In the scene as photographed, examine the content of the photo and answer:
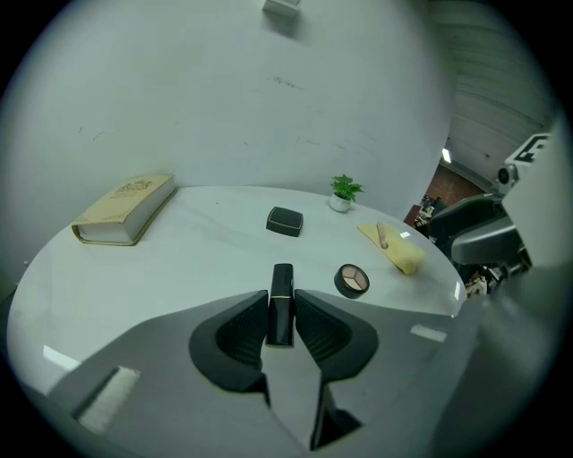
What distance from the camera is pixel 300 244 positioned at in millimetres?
234

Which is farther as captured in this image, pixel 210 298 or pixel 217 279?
pixel 217 279

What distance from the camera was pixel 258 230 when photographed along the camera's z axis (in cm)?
24.5

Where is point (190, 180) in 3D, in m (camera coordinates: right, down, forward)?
(-0.263, -0.132, 0.329)

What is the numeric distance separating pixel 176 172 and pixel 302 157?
0.38 meters

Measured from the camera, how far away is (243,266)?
17.6 cm

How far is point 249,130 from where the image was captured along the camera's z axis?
0.31 meters

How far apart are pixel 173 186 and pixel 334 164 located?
54.3 cm

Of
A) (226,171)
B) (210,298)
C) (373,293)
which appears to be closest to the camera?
(210,298)

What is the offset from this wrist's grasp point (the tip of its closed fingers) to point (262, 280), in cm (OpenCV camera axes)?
(-3.4, 1.6, 5.5)

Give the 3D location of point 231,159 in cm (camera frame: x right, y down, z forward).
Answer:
(-14.5, -18.9, 34.5)

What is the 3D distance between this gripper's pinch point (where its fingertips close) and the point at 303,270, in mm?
84

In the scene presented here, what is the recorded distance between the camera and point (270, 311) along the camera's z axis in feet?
0.37

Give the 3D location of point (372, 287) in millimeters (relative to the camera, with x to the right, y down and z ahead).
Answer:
(143, 98, 181)

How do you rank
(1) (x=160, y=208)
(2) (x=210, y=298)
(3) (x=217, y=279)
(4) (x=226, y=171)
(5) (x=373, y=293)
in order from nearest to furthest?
(2) (x=210, y=298), (3) (x=217, y=279), (5) (x=373, y=293), (1) (x=160, y=208), (4) (x=226, y=171)

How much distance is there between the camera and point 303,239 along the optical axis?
0.25 meters

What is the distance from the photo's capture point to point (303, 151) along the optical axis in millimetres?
409

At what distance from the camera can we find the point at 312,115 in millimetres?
344

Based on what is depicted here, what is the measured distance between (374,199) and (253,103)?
81.1 centimetres

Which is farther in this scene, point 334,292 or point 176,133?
point 176,133

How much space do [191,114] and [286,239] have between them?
1.232 ft

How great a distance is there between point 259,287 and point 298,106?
18.15 inches

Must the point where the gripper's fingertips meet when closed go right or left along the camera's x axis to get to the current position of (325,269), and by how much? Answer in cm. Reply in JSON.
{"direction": "right", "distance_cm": 5.7}

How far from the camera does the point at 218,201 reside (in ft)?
0.99

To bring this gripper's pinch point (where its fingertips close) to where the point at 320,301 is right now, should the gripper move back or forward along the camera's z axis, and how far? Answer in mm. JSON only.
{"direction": "back", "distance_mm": 26}

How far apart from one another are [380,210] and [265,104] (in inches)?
38.10

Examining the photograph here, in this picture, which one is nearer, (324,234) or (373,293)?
(373,293)
